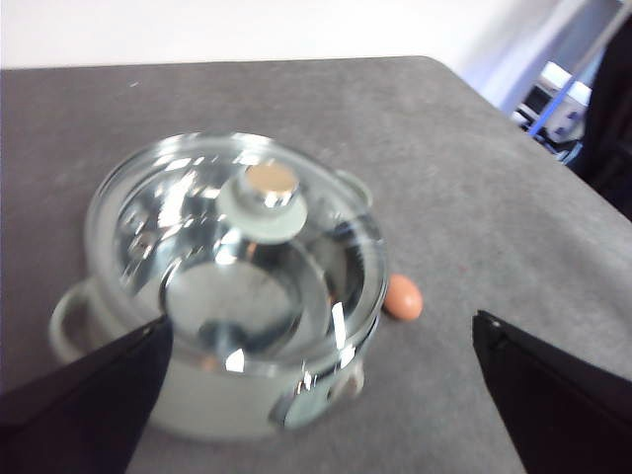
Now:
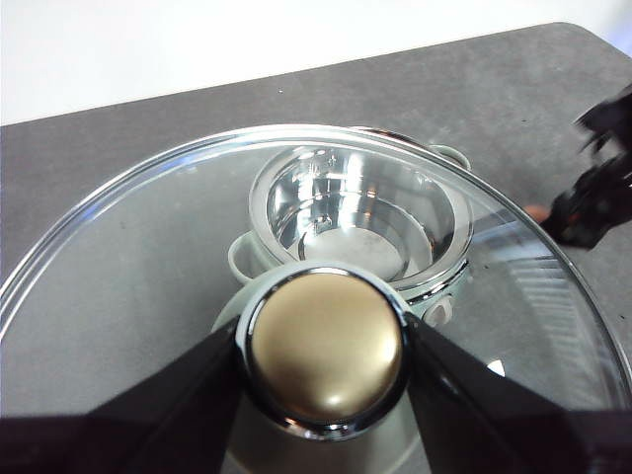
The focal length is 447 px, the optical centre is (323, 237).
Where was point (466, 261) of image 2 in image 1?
[376, 317]
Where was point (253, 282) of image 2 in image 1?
moved
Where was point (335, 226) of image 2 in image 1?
[210, 261]
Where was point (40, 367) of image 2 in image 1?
out of view
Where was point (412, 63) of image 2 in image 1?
[289, 75]
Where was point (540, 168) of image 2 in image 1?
[420, 199]
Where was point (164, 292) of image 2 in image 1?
out of view
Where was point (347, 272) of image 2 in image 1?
moved
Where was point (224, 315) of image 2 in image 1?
moved
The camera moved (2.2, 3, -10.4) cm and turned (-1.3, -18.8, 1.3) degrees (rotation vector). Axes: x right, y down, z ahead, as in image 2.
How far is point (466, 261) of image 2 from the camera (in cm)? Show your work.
In image 1: (376, 317)
Lens distortion: small
Without the rotation = (376, 317) rotated by (1.3, 18.8, -1.3) degrees = (538, 311)
Shift in x = 538 − 466 = 72 px
Pixels from centre = 538 − 323 = 215 px
Depth = (focal length × move right − pixels from centre × move ahead) / shift = (447 × 2.2 − 215 × (-10.4)) / 72 = (983.4 − (-2236)) / 72 = 3219.4 / 72 = 44.7 cm
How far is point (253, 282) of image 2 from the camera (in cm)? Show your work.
In image 1: it moved, so can't triangulate
Depth by eye ≈ 14.0 cm
